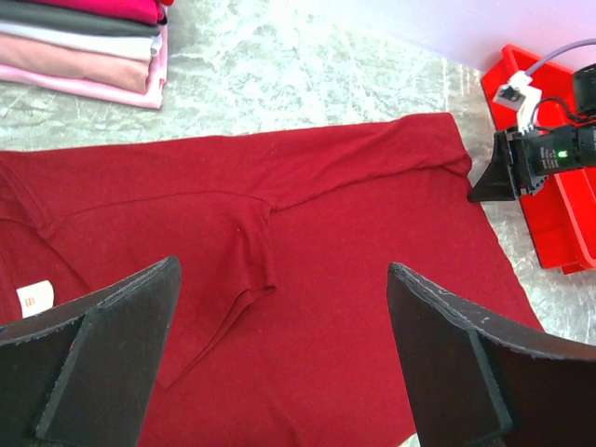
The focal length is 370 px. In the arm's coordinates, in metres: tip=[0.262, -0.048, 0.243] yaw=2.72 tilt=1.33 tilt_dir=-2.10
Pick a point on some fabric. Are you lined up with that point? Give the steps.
Fabric: at (286, 225)
Going straight down, the gripper lands at: (190, 335)
Offset right in the picture ≈ 0.093 m
Offset up in the picture ≈ 0.129 m
Picture right, in the arm's axes = (cos(yaw), sin(yaw)) = (cos(2.72), sin(2.72)) = (-0.912, 0.409)
Picture up, in the arm's axes = (-sin(yaw), cos(yaw)) = (-0.409, -0.912)
Move = offset right × picture right + offset up × picture up = 0.093 × (-0.912, 0.409) + 0.129 × (-0.409, -0.912) = (-0.138, -0.080) m
Target = tip + move = (0.262, -0.048) + (-0.138, -0.080) = (0.124, -0.128) m
Length of the move = √((-0.138)² + (-0.080)²) = 0.160 m
Lined up (within 0.02 m)? 0.160 ≥ 0.02, so no
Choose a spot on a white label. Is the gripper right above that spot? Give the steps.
White label: at (35, 297)
Going straight down, the gripper lands at: (190, 335)
Offset right in the picture ≈ -0.130 m
Offset up in the picture ≈ 0.023 m
Picture right, in the arm's axes = (cos(yaw), sin(yaw)) = (cos(2.72), sin(2.72)) = (-0.912, 0.409)
Picture up, in the arm's axes = (-sin(yaw), cos(yaw)) = (-0.409, -0.912)
Move = offset right × picture right + offset up × picture up = -0.130 × (-0.912, 0.409) + 0.023 × (-0.409, -0.912) = (0.109, -0.074) m
Target = tip + move = (0.262, -0.048) + (0.109, -0.074) = (0.371, -0.122) m
Length of the move = √(0.109² + (-0.074)²) = 0.132 m
Lined up (within 0.02 m)? 0.132 ≥ 0.02, so no
